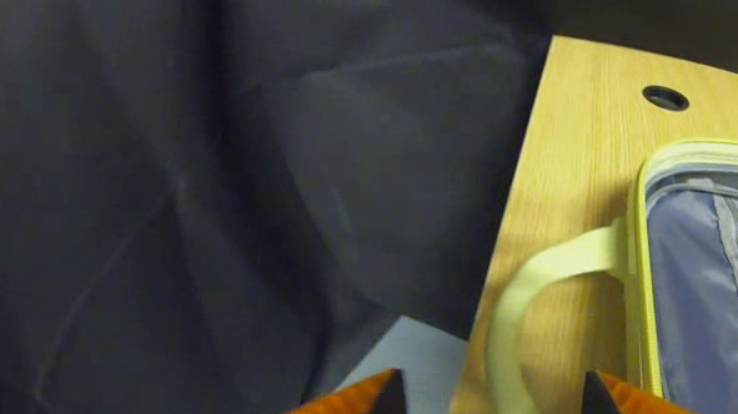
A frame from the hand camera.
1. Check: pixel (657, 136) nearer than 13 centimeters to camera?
No.
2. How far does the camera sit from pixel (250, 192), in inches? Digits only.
21.4
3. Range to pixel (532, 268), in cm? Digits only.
17.9
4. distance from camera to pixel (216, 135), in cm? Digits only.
47.9
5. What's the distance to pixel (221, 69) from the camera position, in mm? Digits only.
451
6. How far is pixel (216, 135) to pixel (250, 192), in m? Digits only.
0.105
